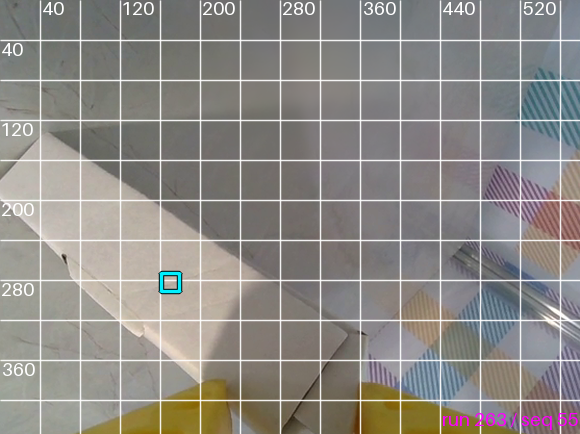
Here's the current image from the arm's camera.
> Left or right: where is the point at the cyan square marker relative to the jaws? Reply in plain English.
Left, that's it.
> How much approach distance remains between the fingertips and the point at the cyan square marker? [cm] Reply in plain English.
2.5 cm or so.
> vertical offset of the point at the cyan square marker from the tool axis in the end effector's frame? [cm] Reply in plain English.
Roughly 1.8 cm up.
